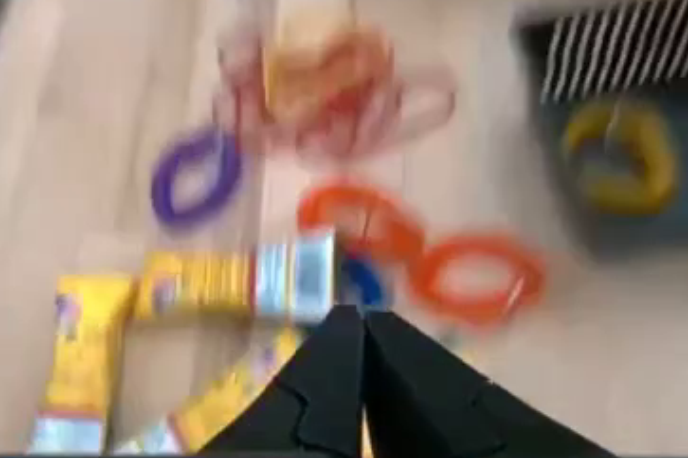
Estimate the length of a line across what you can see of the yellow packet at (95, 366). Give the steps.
Real size ≈ 2.7 cm
Opposite edges: (55, 360), (118, 370)
Size in pixels = √((118 − 55)² + (370 − 360)²) = 64 px
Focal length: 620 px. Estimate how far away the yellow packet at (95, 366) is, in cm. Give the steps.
Depth = focal length × real size ÷ size in pixels = 620 × 2.7 ÷ 64 = 26.2 cm
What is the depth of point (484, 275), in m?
0.271
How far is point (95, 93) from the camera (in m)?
0.352
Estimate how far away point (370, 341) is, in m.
0.089
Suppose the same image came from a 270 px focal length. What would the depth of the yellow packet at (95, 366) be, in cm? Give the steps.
Depth = focal length × real size ÷ size in pixels = 270 × 2.7 ÷ 64 = 11.4 cm
